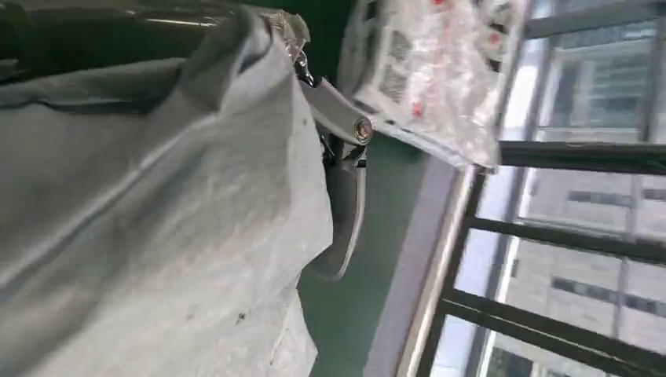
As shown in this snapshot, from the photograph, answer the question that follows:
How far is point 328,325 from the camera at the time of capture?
0.464 m

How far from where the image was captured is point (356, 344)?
532mm

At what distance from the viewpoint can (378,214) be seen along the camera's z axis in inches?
20.71
